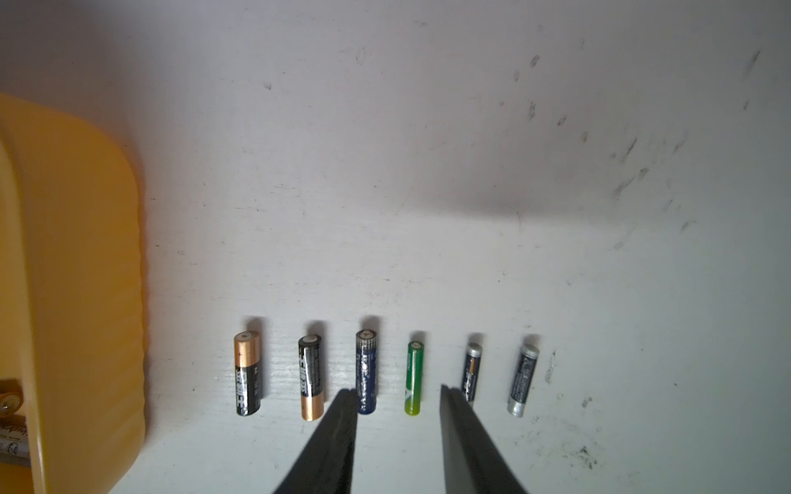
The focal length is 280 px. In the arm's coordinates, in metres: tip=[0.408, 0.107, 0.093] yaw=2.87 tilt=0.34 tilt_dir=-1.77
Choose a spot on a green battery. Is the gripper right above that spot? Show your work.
Green battery: at (415, 347)
Where the gripper would land: (399, 314)
Offset right in the image ≈ 0.010 m
Offset up in the image ≈ -0.018 m
Image right, in the arm's axes = (cos(yaw), sin(yaw)) = (cos(2.87), sin(2.87)) = (-0.963, 0.268)
Image up, in the arm's axes = (-sin(yaw), cos(yaw)) = (-0.268, -0.963)
Move = offset right * image right + offset up * image up = 0.010 * (-0.963, 0.268) + (-0.018) * (-0.268, -0.963) = (-0.005, 0.020) m
Goal = tip + move = (0.408, 0.107) + (-0.005, 0.020) = (0.403, 0.127) m
Length of the move = sqrt((-0.005)^2 + 0.020^2) = 0.021 m
Lined up (within 0.02 m)? 0.021 >= 0.02, so no
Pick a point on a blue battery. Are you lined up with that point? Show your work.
Blue battery: at (366, 336)
Where the gripper would land: (399, 314)
Offset right in the image ≈ -0.020 m
Offset up in the image ≈ -0.011 m
Image right, in the arm's axes = (cos(yaw), sin(yaw)) = (cos(2.87), sin(2.87)) = (-0.963, 0.268)
Image up, in the arm's axes = (-sin(yaw), cos(yaw)) = (-0.268, -0.963)
Move = offset right * image right + offset up * image up = -0.020 * (-0.963, 0.268) + (-0.011) * (-0.268, -0.963) = (0.022, 0.005) m
Goal = tip + move = (0.408, 0.107) + (0.022, 0.005) = (0.430, 0.112) m
Length of the move = sqrt(0.022^2 + 0.005^2) = 0.023 m
Lined up (within 0.02 m)? 0.023 >= 0.02, so no
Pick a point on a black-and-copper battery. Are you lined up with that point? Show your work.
Black-and-copper battery: at (248, 338)
Where the gripper would land: (399, 314)
Offset right in the image ≈ -0.093 m
Offset up in the image ≈ -0.013 m
Image right, in the arm's axes = (cos(yaw), sin(yaw)) = (cos(2.87), sin(2.87)) = (-0.963, 0.268)
Image up, in the arm's axes = (-sin(yaw), cos(yaw)) = (-0.268, -0.963)
Move = offset right * image right + offset up * image up = -0.093 * (-0.963, 0.268) + (-0.013) * (-0.268, -0.963) = (0.093, -0.012) m
Goal = tip + move = (0.408, 0.107) + (0.093, -0.012) = (0.501, 0.095) m
Length of the move = sqrt(0.093^2 + (-0.012)^2) = 0.094 m
Lined up (within 0.02 m)? 0.094 >= 0.02, so no
